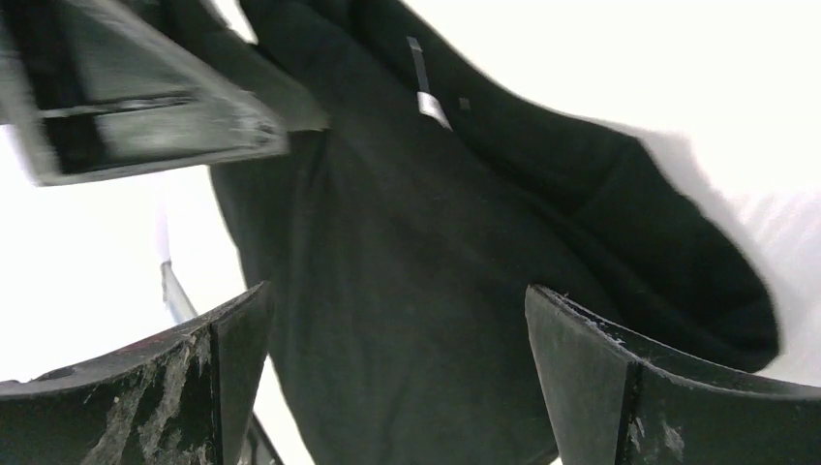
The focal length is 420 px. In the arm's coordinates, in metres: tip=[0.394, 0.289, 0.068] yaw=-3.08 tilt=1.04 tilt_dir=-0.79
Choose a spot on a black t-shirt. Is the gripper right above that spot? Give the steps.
Black t-shirt: at (400, 225)
Spot straight below the gripper: (471, 274)
Offset right in the picture ≈ -0.043 m
Offset up in the picture ≈ 0.017 m
Picture right, in the arm's axes = (cos(yaw), sin(yaw)) = (cos(-3.08), sin(-3.08)) = (-0.998, -0.062)
Picture up, in the arm's axes = (-sin(yaw), cos(yaw)) = (0.062, -0.998)
Move = offset right · picture right + offset up · picture up = -0.043 · (-0.998, -0.062) + 0.017 · (0.062, -0.998) = (0.044, -0.014) m
Goal = tip + move = (0.394, 0.289) + (0.044, -0.014) = (0.438, 0.275) m
Length of the move = √(0.044² + (-0.014)²) = 0.046 m
Lined up (within 0.02 m)? 0.046 ≥ 0.02, so no
